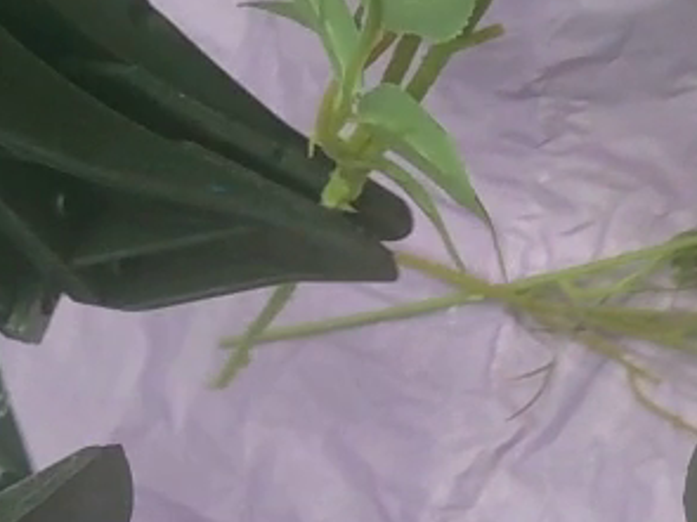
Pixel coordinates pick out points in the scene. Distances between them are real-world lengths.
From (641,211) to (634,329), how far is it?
0.055 m

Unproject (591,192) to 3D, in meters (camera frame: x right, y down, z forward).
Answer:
(0.114, -0.031, 0.473)

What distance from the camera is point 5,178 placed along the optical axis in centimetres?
22.9

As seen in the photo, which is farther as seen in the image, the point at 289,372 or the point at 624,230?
the point at 289,372

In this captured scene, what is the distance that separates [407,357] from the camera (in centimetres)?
51.6

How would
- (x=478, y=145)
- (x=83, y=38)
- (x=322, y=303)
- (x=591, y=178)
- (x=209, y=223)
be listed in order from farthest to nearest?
(x=322, y=303) > (x=478, y=145) > (x=591, y=178) > (x=209, y=223) > (x=83, y=38)

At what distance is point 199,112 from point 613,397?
0.273 metres

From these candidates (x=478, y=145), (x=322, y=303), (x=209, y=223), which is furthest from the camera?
(x=322, y=303)

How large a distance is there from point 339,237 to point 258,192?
0.072ft

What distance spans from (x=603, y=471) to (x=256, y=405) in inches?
8.41

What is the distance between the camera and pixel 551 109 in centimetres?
48.8

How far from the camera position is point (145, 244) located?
0.822ft

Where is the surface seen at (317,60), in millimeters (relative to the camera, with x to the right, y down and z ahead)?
(-17, -115, 603)

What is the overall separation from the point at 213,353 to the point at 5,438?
0.666 feet

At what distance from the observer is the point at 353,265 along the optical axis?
0.252 m

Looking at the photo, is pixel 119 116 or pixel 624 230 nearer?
pixel 119 116

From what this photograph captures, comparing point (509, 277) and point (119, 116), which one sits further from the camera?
point (509, 277)

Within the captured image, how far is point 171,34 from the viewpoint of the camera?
237 millimetres

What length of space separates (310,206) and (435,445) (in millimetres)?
272

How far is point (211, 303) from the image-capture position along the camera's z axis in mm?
616

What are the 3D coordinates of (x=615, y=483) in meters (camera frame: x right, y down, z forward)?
(0.116, 0.097, 0.433)

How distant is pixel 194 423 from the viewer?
1.963 feet

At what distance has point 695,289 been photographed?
432mm
